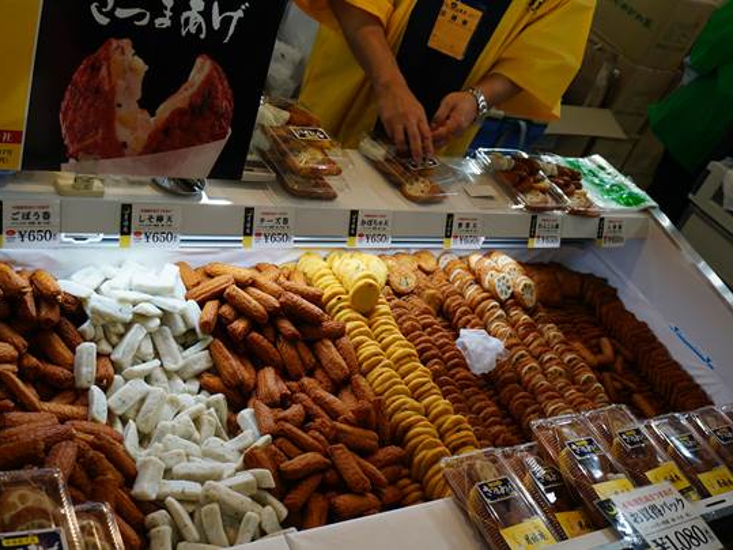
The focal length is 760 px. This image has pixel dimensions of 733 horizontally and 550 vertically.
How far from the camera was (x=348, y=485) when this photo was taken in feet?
7.78

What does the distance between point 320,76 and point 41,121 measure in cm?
223

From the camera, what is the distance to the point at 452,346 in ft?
10.00

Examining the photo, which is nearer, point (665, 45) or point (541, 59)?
point (541, 59)

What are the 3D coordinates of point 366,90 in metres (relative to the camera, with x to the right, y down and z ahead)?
(0.00, -0.94, 3.87)

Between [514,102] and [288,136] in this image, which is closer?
[288,136]

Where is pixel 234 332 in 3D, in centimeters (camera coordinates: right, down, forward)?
(-45, 20, 258)

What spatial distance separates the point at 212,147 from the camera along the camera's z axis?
83.9 inches

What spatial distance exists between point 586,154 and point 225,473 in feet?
19.5

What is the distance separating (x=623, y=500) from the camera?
8.09ft

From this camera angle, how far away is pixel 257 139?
8.58 feet

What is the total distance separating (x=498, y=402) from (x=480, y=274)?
0.66 meters

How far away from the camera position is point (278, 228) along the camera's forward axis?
2.39m

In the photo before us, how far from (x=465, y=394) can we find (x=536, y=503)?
563mm

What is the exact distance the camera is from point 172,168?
212cm

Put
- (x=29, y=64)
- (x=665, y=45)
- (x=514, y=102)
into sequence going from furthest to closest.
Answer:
(x=665, y=45)
(x=514, y=102)
(x=29, y=64)

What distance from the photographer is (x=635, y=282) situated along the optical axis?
3760 mm

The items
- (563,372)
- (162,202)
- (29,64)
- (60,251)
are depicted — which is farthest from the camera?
(563,372)

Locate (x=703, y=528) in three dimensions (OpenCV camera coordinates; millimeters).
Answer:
(1094, 823, 2480)

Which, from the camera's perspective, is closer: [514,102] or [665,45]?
[514,102]

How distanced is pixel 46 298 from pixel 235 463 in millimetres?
779

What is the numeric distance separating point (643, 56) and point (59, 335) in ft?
20.4

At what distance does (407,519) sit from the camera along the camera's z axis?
2.30 m
